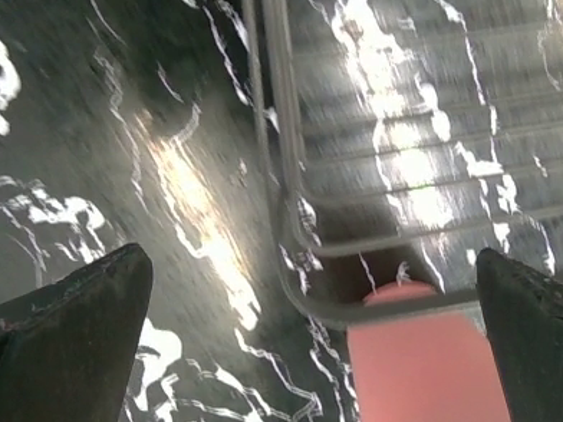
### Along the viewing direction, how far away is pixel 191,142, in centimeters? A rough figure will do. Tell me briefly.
Pixel 191,142 appears at a camera distance of 26 cm.

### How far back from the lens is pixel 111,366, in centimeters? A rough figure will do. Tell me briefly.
From the viewpoint of this photo, pixel 111,366 is 12 cm away.

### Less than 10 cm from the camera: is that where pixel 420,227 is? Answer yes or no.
no

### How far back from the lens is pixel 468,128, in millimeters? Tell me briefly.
Pixel 468,128 is at a depth of 268 mm.

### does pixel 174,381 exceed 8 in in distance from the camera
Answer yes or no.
yes

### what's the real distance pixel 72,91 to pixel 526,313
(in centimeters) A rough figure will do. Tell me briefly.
Going straight from pixel 72,91 to pixel 526,313 covers 21 cm.

